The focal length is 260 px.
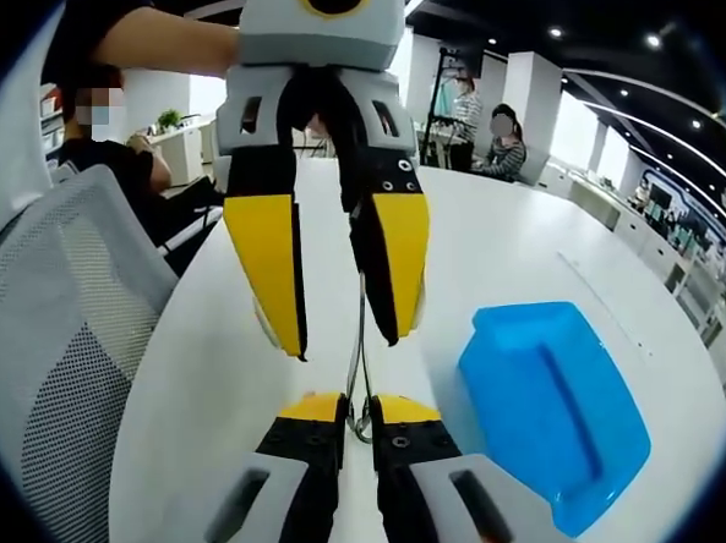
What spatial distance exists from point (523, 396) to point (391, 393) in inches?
4.26

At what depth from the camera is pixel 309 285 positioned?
24.3 cm

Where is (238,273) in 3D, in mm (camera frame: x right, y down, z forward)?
(-129, 1, 246)

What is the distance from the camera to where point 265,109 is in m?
0.078

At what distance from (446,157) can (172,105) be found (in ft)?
14.582

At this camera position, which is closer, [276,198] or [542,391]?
[276,198]

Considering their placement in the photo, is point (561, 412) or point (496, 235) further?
point (496, 235)

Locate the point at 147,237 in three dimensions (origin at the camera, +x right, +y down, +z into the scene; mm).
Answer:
(-222, -37, 198)

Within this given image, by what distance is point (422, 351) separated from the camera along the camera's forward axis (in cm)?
19.4

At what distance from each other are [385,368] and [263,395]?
0.289 ft

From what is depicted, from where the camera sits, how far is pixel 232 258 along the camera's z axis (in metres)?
0.266

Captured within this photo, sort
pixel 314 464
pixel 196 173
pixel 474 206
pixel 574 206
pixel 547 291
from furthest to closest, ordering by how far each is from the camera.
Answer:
pixel 196 173, pixel 574 206, pixel 474 206, pixel 547 291, pixel 314 464

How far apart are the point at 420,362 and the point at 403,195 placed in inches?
5.55

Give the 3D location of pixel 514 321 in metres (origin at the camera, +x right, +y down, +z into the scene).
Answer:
(0.116, 0.037, 0.171)

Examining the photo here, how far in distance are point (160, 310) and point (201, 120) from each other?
16.155ft

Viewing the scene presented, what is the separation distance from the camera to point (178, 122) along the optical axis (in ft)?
8.132

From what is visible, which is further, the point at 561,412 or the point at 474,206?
the point at 474,206

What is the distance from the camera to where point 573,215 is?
63.3 cm

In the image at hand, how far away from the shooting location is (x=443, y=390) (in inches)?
6.55

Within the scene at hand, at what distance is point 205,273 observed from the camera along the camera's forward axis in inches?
9.44

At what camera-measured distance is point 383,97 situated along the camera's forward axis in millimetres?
99

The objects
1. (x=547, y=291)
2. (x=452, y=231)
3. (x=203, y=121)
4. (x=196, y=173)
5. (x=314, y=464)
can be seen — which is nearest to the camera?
(x=314, y=464)

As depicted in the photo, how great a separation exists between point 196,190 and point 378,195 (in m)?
0.986
